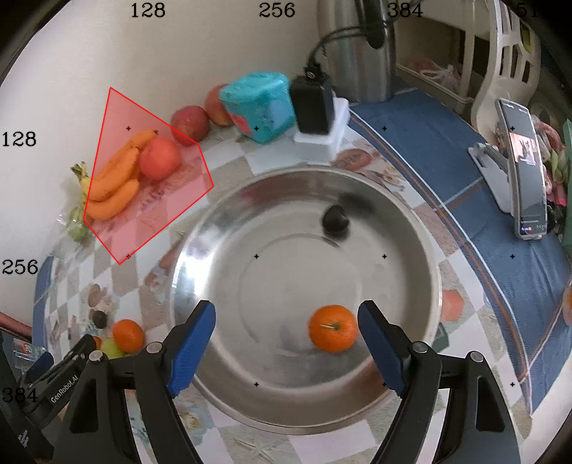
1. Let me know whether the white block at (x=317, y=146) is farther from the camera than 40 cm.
no
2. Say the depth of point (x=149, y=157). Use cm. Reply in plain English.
The camera's distance to point (x=149, y=157) comes out to 27.5 cm.
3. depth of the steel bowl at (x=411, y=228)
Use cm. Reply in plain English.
The camera sees the steel bowl at (x=411, y=228) at a depth of 15.5 cm.
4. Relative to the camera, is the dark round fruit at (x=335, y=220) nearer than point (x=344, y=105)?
yes
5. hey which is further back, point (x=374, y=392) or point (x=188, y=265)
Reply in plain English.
Between point (x=374, y=392) and point (x=188, y=265), the object deeper in the scene is point (x=188, y=265).
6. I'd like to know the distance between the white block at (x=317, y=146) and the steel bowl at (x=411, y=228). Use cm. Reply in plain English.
The real-world distance between the white block at (x=317, y=146) and the steel bowl at (x=411, y=228) is approximately 14.1 cm.
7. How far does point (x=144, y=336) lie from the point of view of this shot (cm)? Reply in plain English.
Seen from the camera, point (x=144, y=336) lies at a depth of 20.3 cm.
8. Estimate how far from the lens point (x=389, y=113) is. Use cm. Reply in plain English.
Point (x=389, y=113) has a depth from the camera of 26.4 cm.
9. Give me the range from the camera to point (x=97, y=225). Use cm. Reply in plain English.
Point (x=97, y=225) sits 33.8 cm from the camera.
